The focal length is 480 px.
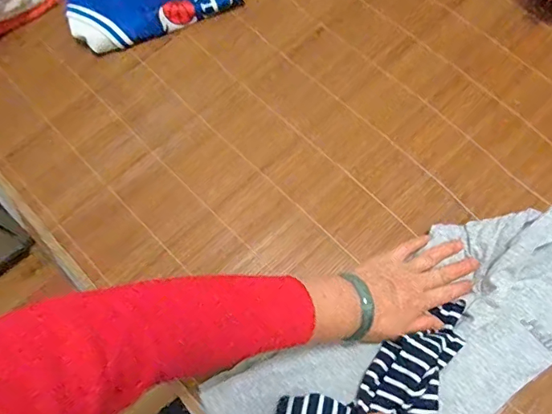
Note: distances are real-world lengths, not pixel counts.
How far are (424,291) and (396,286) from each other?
0.112 feet

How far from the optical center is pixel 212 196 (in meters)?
0.588

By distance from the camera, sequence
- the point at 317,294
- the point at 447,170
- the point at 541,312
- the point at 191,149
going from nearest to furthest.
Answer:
the point at 317,294 → the point at 541,312 → the point at 447,170 → the point at 191,149

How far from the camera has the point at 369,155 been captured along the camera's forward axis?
0.579 meters

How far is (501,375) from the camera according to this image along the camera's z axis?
1.456 feet

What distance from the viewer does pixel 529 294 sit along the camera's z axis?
472mm

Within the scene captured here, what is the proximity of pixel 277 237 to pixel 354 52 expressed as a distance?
0.924ft

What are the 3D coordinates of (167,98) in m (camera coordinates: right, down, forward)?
(-0.136, -0.138, 0.660)

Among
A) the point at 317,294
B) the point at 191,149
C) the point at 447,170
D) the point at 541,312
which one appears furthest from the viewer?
the point at 191,149

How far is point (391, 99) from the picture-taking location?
1.988ft

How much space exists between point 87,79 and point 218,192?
25.4 cm

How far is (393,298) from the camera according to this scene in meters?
0.453

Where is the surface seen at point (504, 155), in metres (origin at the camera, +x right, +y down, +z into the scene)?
(0.280, -0.063, 0.561)

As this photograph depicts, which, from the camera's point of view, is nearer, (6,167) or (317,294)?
(317,294)

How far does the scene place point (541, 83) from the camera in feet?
1.934

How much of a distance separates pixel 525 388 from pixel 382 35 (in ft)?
1.572

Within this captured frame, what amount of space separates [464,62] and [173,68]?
383 mm

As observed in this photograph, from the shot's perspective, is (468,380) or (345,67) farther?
(345,67)

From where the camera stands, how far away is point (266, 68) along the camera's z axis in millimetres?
660

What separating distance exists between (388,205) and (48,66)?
19.88 inches

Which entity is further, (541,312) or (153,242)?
(153,242)

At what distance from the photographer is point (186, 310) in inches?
13.10

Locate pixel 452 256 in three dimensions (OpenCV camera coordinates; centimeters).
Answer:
(19.2, 5.3, 49.3)
